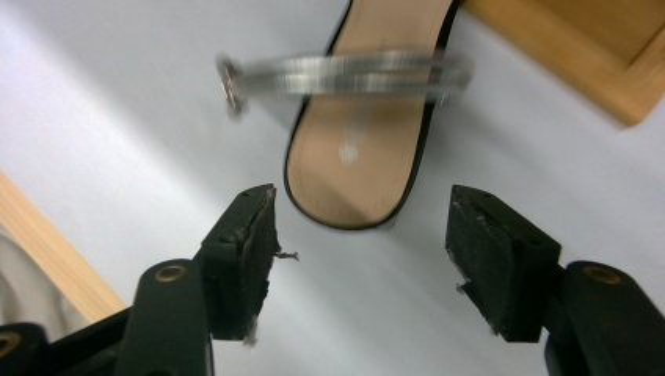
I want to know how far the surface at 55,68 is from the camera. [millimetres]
215 millimetres.

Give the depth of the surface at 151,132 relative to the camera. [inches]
8.0 inches.

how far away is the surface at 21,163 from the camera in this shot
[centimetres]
20.8 centimetres.

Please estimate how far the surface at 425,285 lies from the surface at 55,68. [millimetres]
261 millimetres.

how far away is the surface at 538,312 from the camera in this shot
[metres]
0.070 metres.

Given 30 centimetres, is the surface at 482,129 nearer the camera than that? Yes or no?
Yes.

